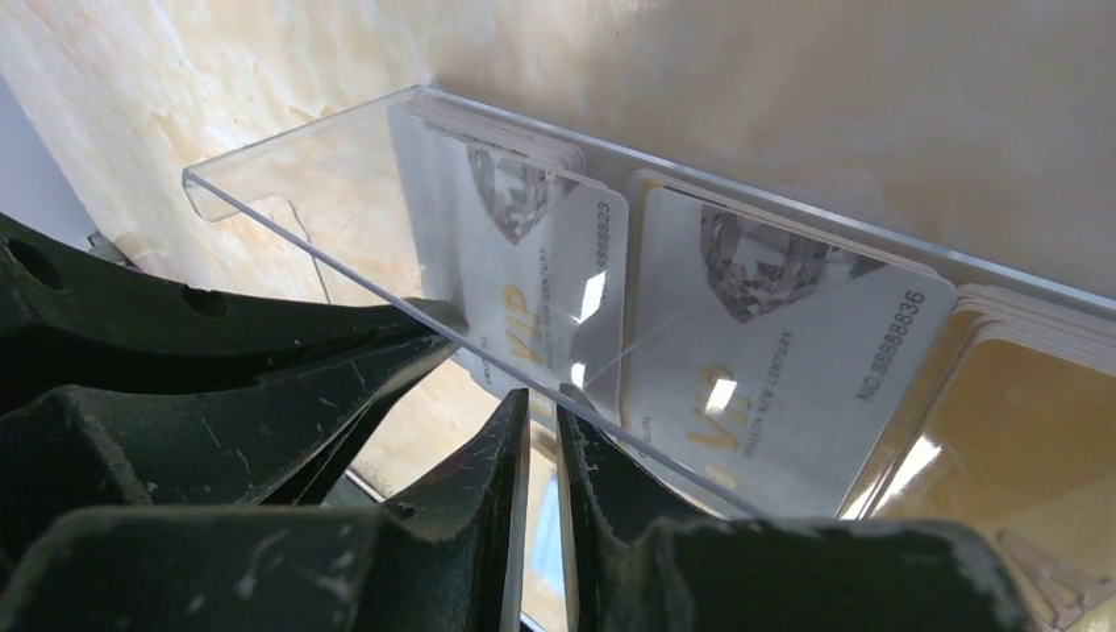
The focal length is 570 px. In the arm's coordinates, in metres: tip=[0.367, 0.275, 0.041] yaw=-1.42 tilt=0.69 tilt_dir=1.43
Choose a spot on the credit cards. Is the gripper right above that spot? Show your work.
Credit cards: at (778, 357)
Where the gripper would land: (554, 387)
Error right in the picture ≈ 0.050 m
Error up in the picture ≈ 0.035 m
Picture right, in the arm's axes = (cos(yaw), sin(yaw)) = (cos(-1.42), sin(-1.42)) = (0.150, -0.989)
Picture up, in the arm's axes = (-sin(yaw), cos(yaw)) = (0.989, 0.150)
Move = error right × picture right + error up × picture up = 0.050 × (0.150, -0.989) + 0.035 × (0.989, 0.150) = (0.042, -0.044) m
New position = tip + move = (0.367, 0.275) + (0.042, -0.044) = (0.409, 0.231) m
Length of the move = √(0.042² + (-0.044)²) = 0.061 m
Lined up (within 0.02 m)? 0.061 ≥ 0.02, so no
